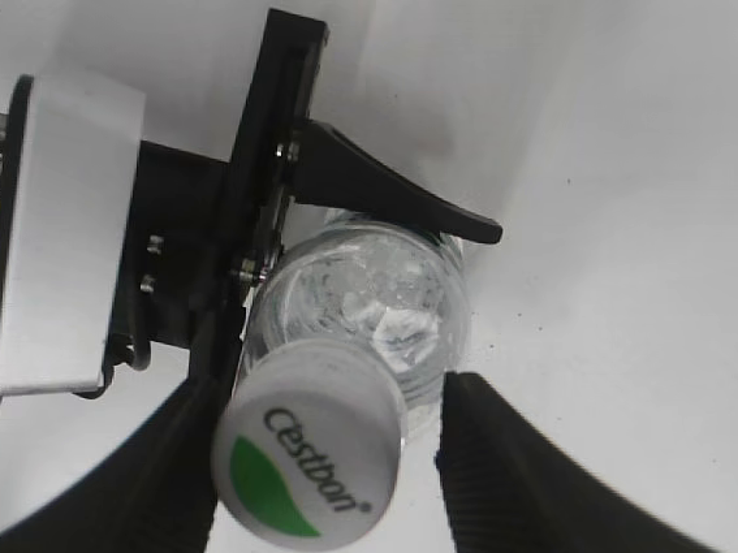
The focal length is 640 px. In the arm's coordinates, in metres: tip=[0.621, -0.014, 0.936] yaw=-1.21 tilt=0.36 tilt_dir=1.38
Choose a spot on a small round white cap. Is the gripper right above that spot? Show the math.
Small round white cap: at (309, 457)
Spot straight below the gripper: (401, 317)
Gap right in the image ≈ 0.011 m (measured parallel to the ground, though from here the point appears left of the landing spot)
Gap up in the image ≈ 0.018 m (measured parallel to the ground, though from here the point appears below the landing spot)
Image right, in the arm's axes = (cos(yaw), sin(yaw)) = (cos(-1.21), sin(-1.21)) = (0.353, -0.936)
Image up, in the arm's axes = (-sin(yaw), cos(yaw)) = (0.936, 0.353)
Move = gap right × image right + gap up × image up = 0.011 × (0.353, -0.936) + 0.018 × (0.936, 0.353) = (0.021, -0.004) m
Target = tip + move = (0.621, -0.014) + (0.021, -0.004) = (0.642, -0.018) m
Length of the move = √(0.021² + (-0.004)²) = 0.021 m
Lined up (within 0.02 m)? 0.021 ≥ 0.02, so no
